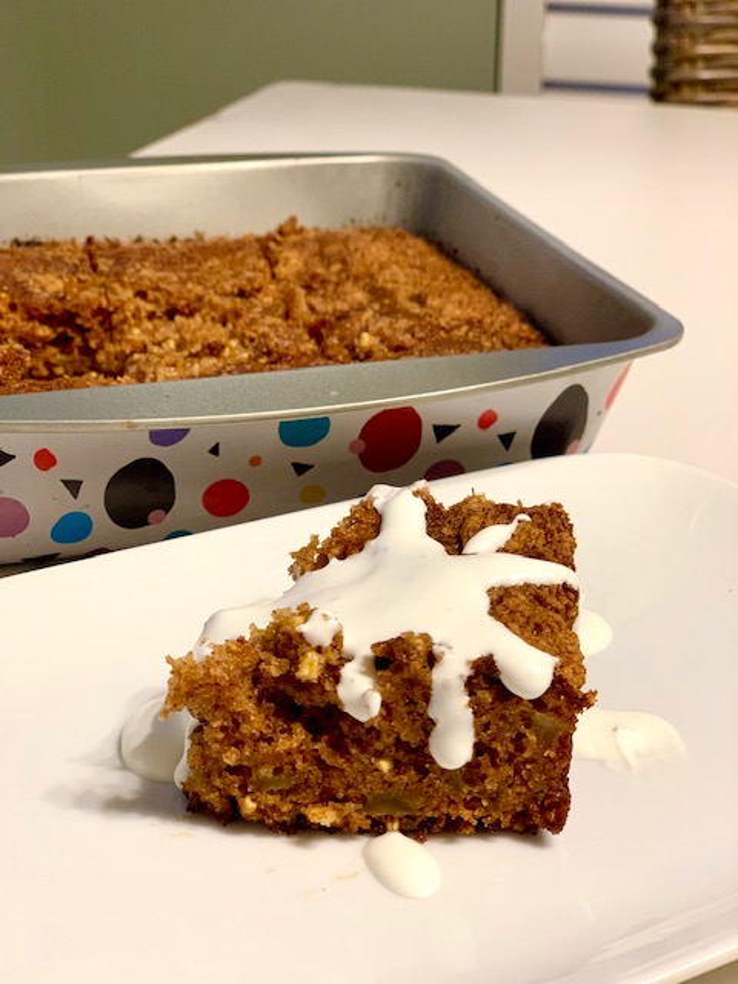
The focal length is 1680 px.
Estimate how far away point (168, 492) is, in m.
0.344
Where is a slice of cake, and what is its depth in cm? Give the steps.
Location: (395, 677)
Opposite edges: (180, 769), (577, 600)
Apparent size = √((577 − 180)² + (769 − 600)²) = 431 px
Actual size ≈ 7.3 cm
Depth = focal length × actual size / apparent size = 1680 × 7.3 / 431 = 28.5 cm
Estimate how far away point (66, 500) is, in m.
0.339
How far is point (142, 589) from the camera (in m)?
0.324
